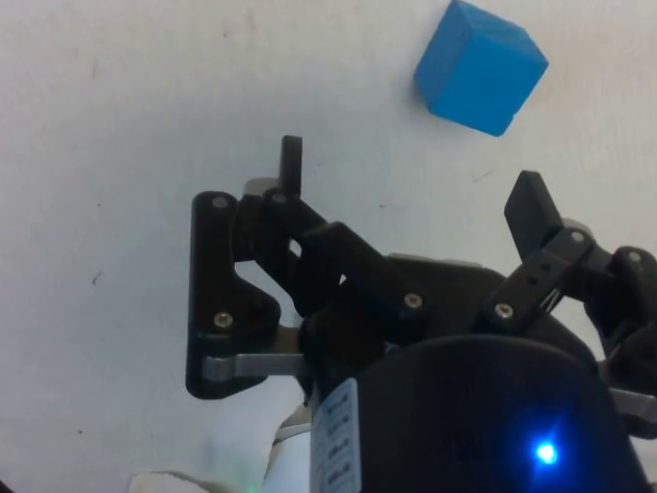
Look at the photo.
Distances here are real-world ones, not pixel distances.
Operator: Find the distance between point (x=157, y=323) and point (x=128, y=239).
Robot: Approximately 9.2cm.
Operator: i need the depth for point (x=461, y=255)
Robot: Approximately 49.5cm.
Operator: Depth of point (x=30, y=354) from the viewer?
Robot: Approximately 54.2cm.
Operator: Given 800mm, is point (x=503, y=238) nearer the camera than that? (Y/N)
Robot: Y.
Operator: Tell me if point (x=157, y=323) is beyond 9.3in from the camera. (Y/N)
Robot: Y.
